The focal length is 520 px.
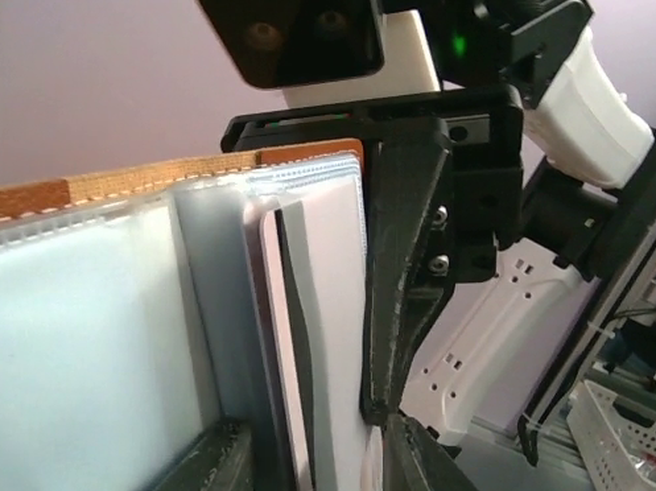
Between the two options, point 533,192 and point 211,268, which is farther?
point 533,192

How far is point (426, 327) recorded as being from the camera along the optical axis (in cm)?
16.8

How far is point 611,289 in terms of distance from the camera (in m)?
0.711

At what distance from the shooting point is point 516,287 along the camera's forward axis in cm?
45.2

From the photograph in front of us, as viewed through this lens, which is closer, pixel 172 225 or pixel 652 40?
pixel 172 225

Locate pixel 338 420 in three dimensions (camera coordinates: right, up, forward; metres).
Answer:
(0.002, -0.036, 0.104)

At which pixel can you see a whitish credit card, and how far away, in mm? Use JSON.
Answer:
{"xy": [333, 346], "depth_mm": 103}

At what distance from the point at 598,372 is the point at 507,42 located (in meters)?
1.120

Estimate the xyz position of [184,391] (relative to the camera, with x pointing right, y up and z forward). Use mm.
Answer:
(-23, -23, 80)

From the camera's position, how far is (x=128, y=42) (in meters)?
0.726

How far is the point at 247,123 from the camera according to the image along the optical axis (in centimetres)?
18.2

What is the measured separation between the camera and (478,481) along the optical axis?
0.677 m

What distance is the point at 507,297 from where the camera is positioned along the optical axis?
1.490 feet

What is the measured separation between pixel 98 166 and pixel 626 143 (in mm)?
691

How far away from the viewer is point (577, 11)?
0.247 metres

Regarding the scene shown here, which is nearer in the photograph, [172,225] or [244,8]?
[172,225]

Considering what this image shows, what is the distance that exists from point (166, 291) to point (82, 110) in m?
0.790

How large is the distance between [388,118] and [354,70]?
0.99 inches
